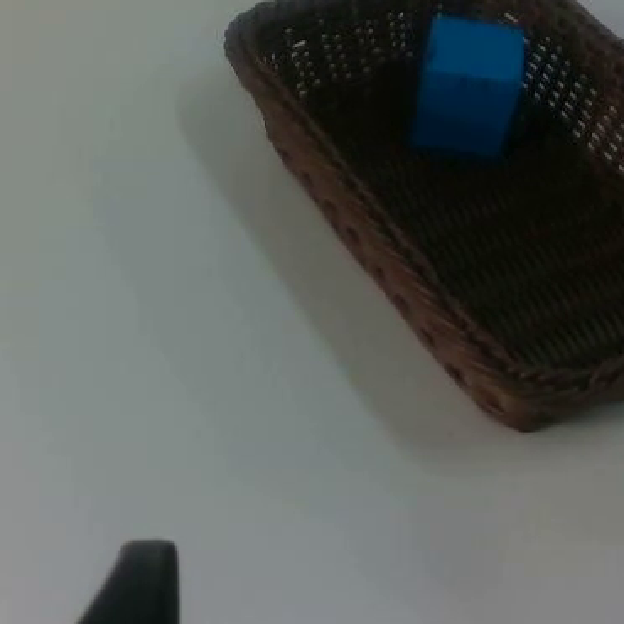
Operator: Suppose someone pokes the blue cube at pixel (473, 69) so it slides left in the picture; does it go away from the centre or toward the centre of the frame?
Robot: toward the centre
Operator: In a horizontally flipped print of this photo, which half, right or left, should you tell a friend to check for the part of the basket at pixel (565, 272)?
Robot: left
